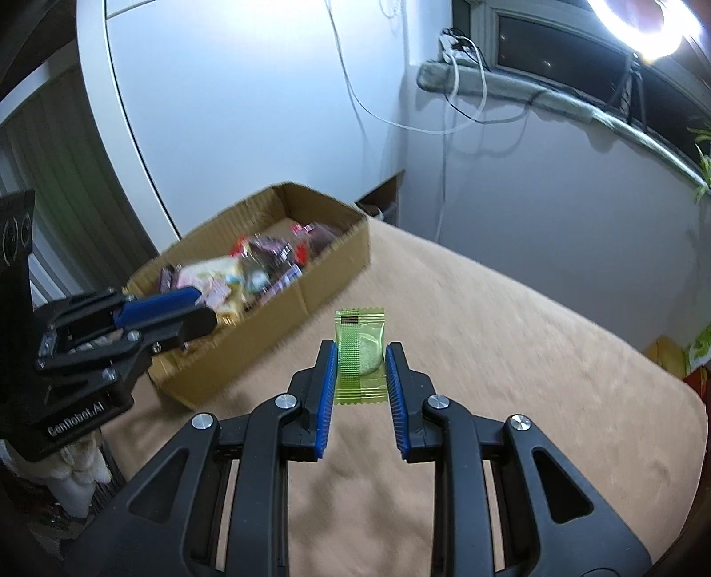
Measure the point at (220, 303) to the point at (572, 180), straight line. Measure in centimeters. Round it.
Around 69 cm

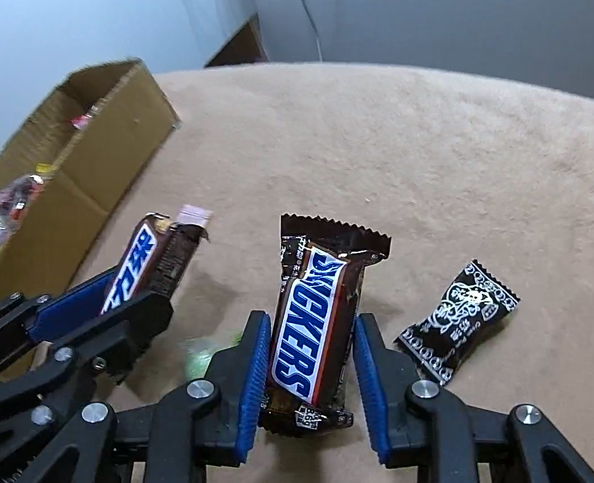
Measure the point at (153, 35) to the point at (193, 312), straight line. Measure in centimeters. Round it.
Around 49 cm

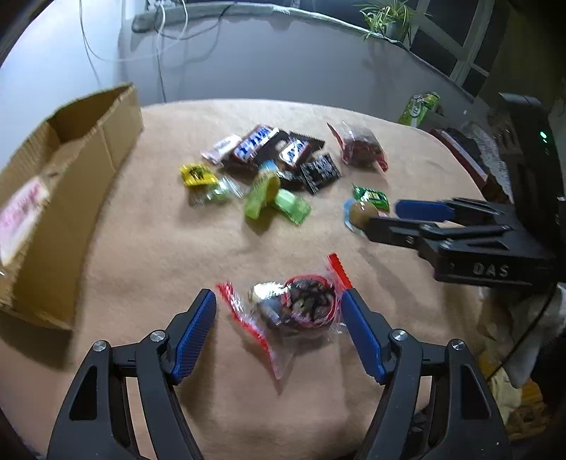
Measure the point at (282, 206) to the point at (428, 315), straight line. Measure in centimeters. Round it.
Around 15 cm

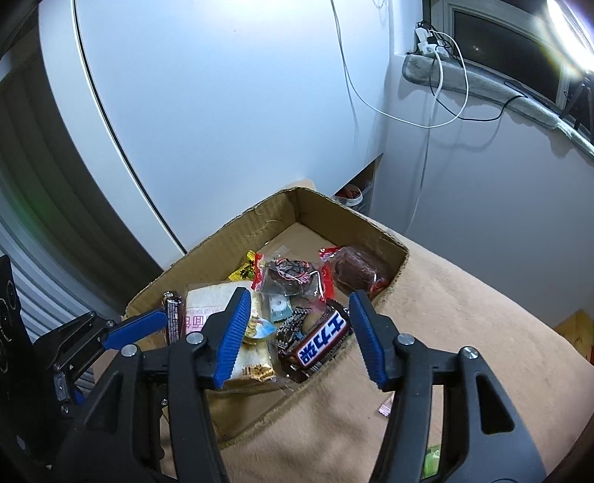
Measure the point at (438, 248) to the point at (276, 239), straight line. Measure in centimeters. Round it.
Around 66 cm

